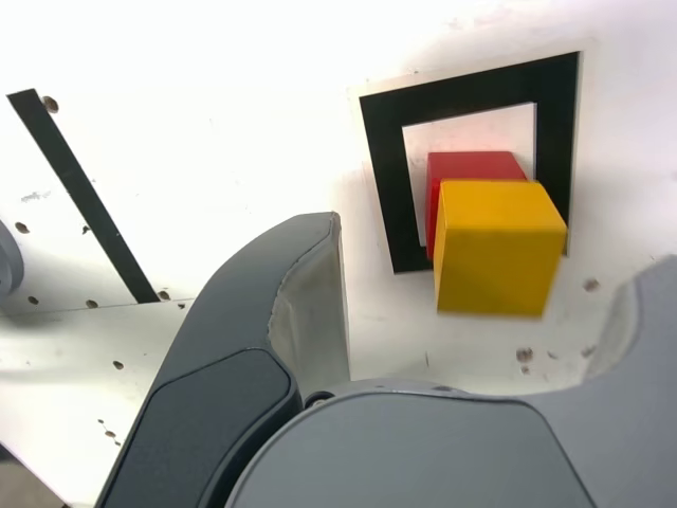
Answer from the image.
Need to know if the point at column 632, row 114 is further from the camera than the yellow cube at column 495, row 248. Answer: Yes
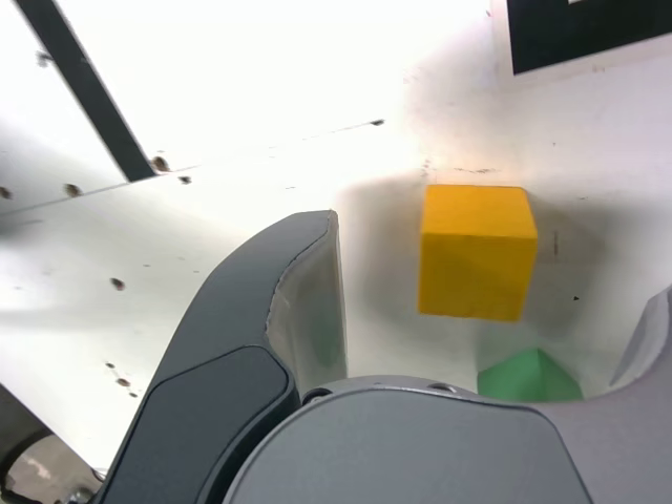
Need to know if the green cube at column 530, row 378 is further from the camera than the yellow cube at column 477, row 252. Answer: Yes
